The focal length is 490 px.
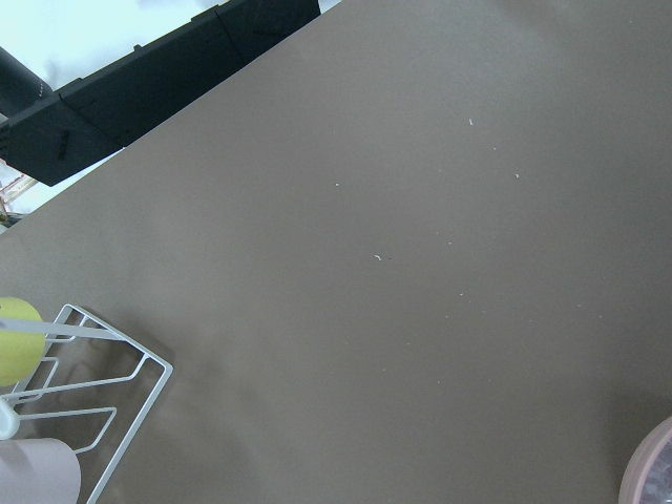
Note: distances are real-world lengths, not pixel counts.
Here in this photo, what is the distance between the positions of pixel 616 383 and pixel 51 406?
52.7cm

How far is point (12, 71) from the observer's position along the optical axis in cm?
62.3

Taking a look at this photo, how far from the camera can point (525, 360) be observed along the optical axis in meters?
0.431

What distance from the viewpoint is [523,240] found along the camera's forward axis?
17.88 inches

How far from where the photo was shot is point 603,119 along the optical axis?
46.9cm

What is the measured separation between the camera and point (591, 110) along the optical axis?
473 mm

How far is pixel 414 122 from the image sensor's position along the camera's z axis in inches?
19.52

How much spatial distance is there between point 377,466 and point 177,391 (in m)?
0.200

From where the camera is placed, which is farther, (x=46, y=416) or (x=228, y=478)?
(x=228, y=478)

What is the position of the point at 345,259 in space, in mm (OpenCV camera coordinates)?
(9, 5, 474)

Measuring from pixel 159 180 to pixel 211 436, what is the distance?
268 mm

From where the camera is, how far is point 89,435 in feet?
1.539

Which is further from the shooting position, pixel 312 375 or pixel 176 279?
pixel 176 279

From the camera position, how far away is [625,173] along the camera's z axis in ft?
1.492

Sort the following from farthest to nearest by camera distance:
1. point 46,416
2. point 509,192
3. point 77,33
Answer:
point 77,33, point 509,192, point 46,416

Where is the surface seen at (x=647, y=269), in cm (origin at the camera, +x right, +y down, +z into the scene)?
(27.6, 1.3, 43.3)

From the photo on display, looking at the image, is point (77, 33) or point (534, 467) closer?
point (534, 467)

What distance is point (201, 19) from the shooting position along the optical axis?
504 millimetres

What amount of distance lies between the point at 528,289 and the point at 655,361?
0.389ft

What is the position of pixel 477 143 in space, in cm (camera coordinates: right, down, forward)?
(13.9, -11.0, 48.2)

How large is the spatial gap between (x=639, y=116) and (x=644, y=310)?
0.612 feet

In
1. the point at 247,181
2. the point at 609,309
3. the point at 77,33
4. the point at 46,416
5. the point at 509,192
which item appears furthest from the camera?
the point at 77,33

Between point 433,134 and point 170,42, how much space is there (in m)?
0.286
